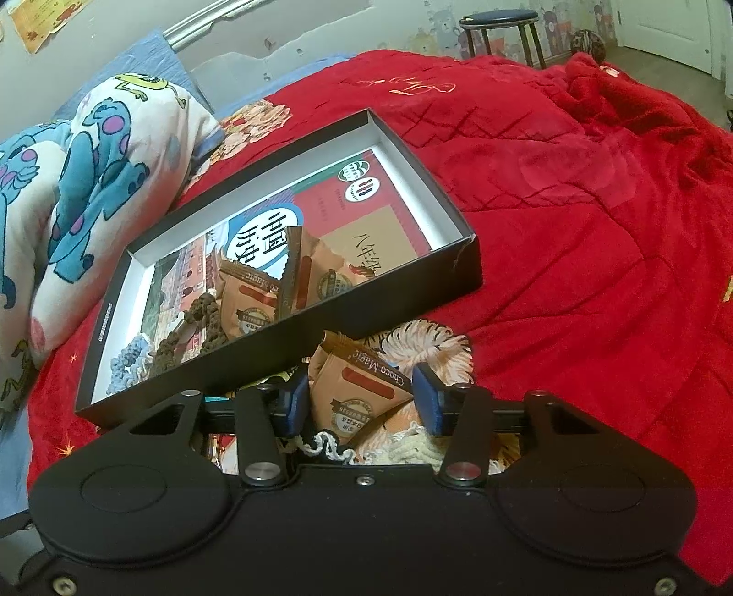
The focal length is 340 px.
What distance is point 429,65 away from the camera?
1.601 ft

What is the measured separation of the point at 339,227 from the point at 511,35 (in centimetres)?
176.2

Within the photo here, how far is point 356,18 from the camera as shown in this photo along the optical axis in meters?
0.998

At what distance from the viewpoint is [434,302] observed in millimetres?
176

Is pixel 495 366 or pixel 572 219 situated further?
pixel 572 219

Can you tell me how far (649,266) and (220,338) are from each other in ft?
0.858

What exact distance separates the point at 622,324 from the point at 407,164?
0.187 m

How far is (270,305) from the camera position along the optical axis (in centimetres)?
19.5

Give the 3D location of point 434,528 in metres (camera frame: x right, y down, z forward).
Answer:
(0.011, 0.037, 0.042)

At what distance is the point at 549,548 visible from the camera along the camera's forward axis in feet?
0.109

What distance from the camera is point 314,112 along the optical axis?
466mm

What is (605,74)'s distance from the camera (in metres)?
0.218

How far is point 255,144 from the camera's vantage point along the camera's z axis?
18.32 inches

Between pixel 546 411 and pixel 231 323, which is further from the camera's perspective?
pixel 231 323

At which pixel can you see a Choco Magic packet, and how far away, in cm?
[362, 389], 12.6 cm

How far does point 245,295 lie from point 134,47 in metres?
1.191

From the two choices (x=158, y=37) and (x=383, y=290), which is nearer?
(x=383, y=290)

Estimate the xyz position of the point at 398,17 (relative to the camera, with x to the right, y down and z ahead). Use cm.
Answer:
(13.7, -109.0, 105.0)
